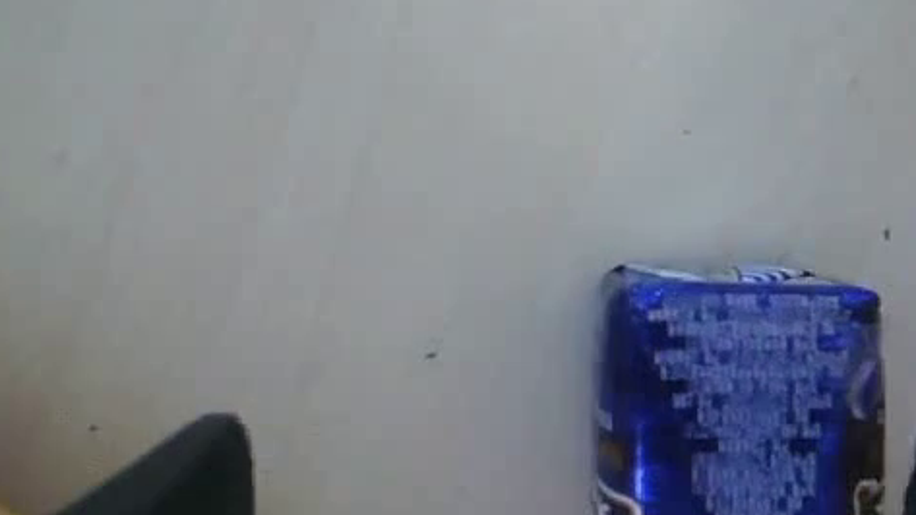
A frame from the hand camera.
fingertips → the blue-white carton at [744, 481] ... 1 inch
